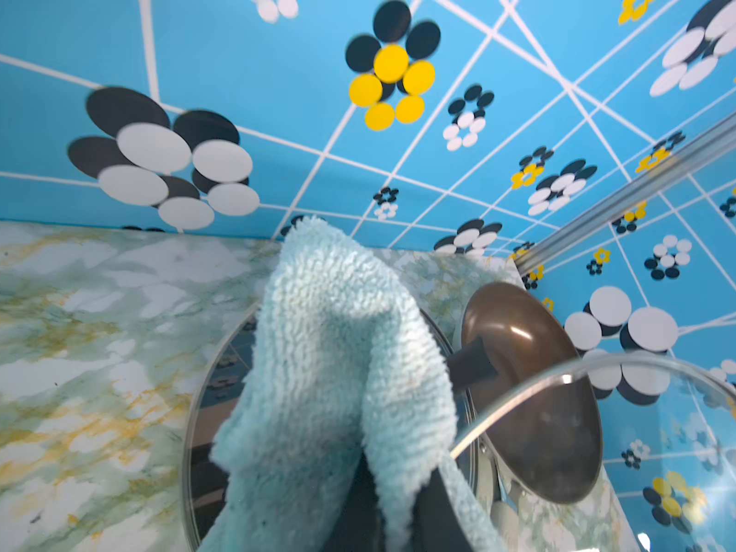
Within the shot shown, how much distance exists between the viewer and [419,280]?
0.585 meters

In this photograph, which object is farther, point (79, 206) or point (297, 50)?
point (79, 206)

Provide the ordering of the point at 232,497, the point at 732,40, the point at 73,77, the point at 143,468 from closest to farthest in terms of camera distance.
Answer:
1. the point at 232,497
2. the point at 73,77
3. the point at 143,468
4. the point at 732,40

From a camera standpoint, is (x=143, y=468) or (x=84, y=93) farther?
(x=143, y=468)

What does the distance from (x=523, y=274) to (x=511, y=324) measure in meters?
0.302

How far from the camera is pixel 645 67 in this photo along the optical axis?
35.1 cm

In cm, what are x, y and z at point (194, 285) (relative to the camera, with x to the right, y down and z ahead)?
(-20.7, 0.9, 38.9)

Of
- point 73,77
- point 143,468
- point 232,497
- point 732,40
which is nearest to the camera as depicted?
point 232,497

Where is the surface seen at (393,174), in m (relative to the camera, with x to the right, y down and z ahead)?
(0.038, -0.135, 0.427)

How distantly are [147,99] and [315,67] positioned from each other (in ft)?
0.482

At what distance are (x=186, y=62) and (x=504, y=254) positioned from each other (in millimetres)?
700

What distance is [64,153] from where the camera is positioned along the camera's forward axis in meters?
0.302

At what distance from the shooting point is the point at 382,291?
0.246 ft

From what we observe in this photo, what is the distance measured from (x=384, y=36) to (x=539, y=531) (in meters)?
0.649

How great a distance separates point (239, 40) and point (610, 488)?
868 mm

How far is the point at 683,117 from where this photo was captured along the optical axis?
44.5 centimetres

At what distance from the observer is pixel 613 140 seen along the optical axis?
1.505 feet

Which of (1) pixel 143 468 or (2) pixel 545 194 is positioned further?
(2) pixel 545 194

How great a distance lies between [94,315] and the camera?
0.334 metres

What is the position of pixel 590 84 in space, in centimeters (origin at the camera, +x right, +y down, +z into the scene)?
(28.2, -22.7, 35.9)

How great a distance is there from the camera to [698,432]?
51.2cm

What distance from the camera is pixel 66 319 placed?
1.059ft

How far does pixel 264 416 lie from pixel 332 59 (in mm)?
296
